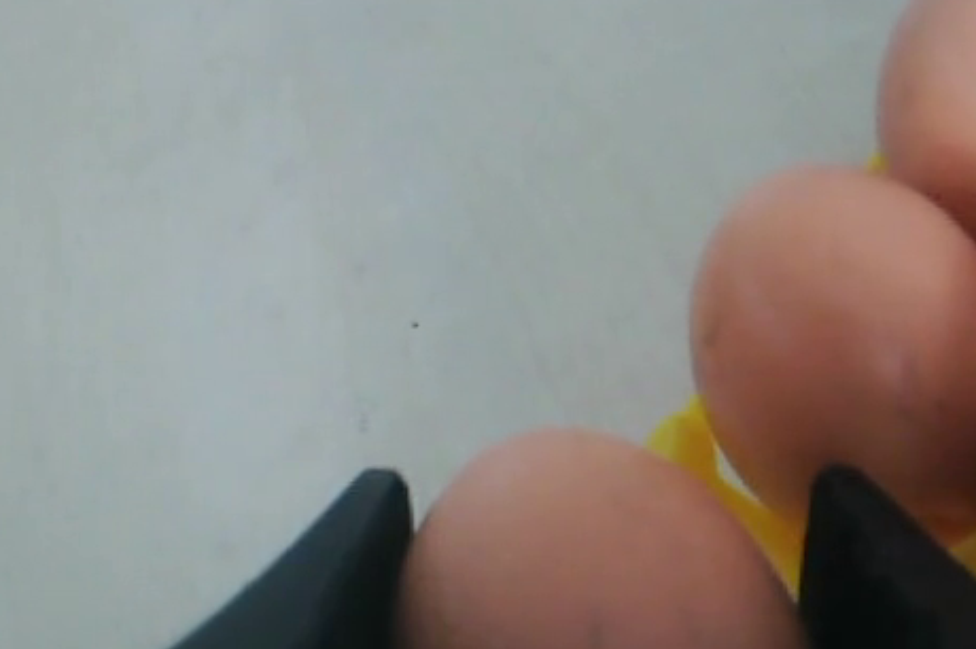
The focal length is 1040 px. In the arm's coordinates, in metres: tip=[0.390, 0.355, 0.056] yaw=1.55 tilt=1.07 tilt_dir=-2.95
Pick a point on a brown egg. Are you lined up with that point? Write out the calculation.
Brown egg: at (601, 639)
Spot straight below the gripper: (614, 545)
Offset right in the picture ~ 0.005 m
Offset up in the picture ~ -0.018 m
Picture right, in the arm's axes = (cos(yaw), sin(yaw)) = (cos(1.55), sin(1.55)) = (0.021, 1.000)
Picture up, in the arm's axes = (-sin(yaw), cos(yaw)) = (-1.000, 0.021)
Move = offset right * picture right + offset up * picture up = 0.005 * (0.021, 1.000) + (-0.018) * (-1.000, 0.021) = (0.018, 0.005) m
New position = tip + move = (0.390, 0.355) + (0.018, 0.005) = (0.408, 0.360) m
Length of the move = sqrt(0.018**2 + 0.005**2) = 0.019 m
Lined up (within 0.02 m)? 0.019 < 0.02, so yes
